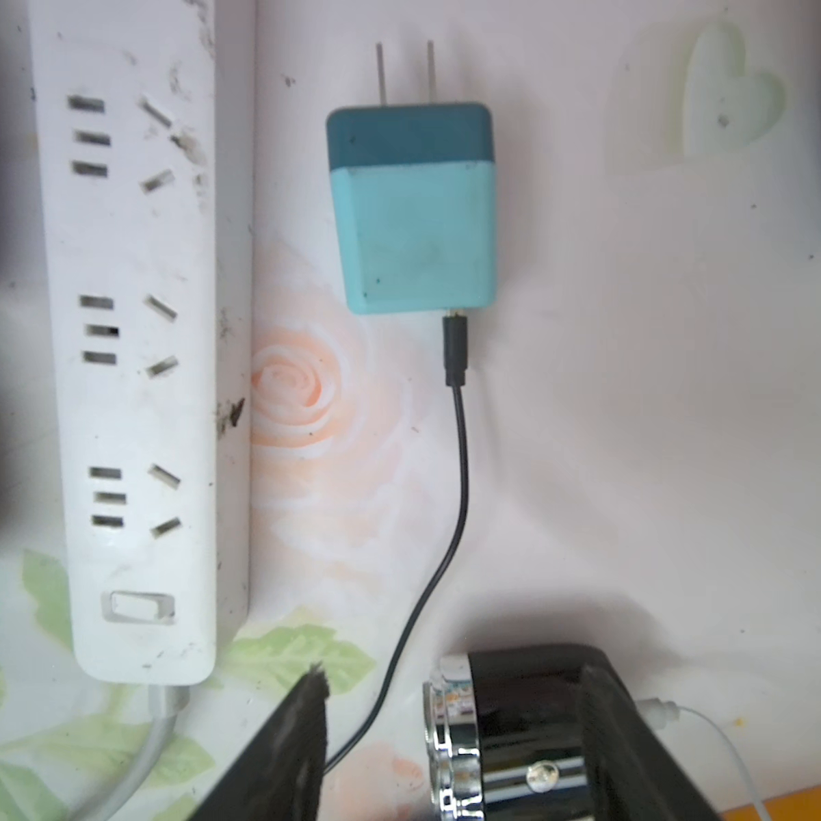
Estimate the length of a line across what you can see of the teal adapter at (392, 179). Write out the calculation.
Actual size ≈ 4.2 cm
Opposite edges: (331, 183), (495, 173)
Size in pixels = √((495 − 331)² + (183 − 173)²) = 164 px
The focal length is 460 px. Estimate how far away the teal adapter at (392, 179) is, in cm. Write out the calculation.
Distance from the camera = focal length × actual size / size in pixels = 460 × 4.2 / 164 = 11.8 cm
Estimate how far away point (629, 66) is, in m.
0.137
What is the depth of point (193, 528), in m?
0.131
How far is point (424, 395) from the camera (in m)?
0.154
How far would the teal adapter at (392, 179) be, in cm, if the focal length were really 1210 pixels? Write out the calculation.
Distance from the camera = focal length × actual size / size in pixels = 1210 × 4.2 / 164 = 31.0 cm
